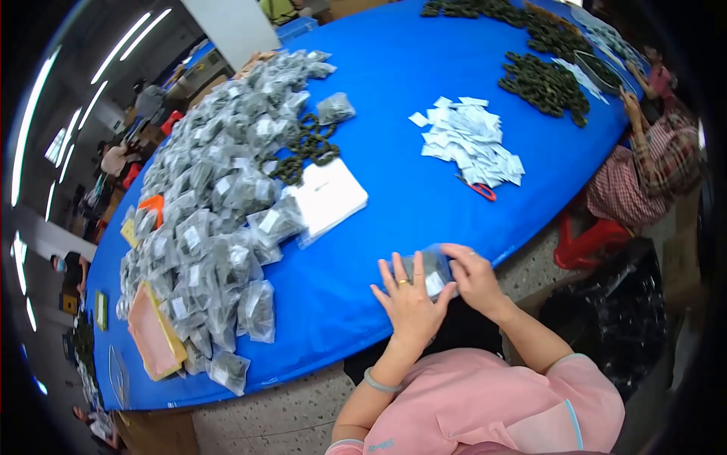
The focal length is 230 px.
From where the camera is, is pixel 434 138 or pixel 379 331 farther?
pixel 434 138

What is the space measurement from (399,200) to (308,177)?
0.24 metres

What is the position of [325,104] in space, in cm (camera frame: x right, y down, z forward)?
(-10.2, -35.6, 58.4)

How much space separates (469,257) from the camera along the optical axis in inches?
13.29

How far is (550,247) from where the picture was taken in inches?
38.00

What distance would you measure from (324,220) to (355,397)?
1.175 ft

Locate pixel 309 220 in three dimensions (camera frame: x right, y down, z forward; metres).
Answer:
(-0.117, -0.021, 0.507)

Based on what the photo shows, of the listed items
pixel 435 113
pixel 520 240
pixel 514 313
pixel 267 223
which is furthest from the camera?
pixel 435 113

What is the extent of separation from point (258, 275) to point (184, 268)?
0.20 metres

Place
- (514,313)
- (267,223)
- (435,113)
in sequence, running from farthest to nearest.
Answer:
(435,113) > (267,223) > (514,313)

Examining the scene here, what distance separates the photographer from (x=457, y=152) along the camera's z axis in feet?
1.52

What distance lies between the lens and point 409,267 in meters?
0.39

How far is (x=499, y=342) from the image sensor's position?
1.606 feet

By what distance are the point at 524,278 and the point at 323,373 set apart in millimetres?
1185

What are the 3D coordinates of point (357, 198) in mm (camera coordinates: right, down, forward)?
(-9, -69, 494)

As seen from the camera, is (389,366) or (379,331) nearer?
(389,366)

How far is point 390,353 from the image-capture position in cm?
33.5

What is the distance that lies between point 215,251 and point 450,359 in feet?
1.73

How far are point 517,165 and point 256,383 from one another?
77.3 centimetres

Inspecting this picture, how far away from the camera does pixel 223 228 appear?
0.50 meters

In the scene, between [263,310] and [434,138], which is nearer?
[263,310]

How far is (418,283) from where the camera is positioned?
36.3cm

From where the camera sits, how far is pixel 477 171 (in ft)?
1.43
